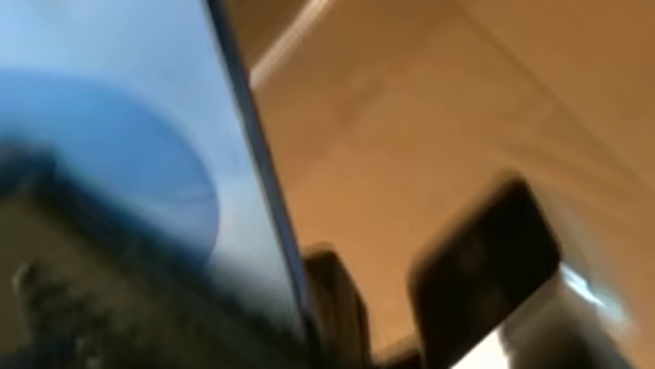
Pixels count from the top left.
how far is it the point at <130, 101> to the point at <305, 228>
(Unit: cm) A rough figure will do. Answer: 76 cm.
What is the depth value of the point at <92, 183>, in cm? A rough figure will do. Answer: 14 cm.
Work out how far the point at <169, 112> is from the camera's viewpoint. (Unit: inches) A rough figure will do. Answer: 6 in.
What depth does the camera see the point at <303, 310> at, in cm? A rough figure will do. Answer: 17 cm.
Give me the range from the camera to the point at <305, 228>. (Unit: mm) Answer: 894 mm.
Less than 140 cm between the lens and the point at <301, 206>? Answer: Yes.
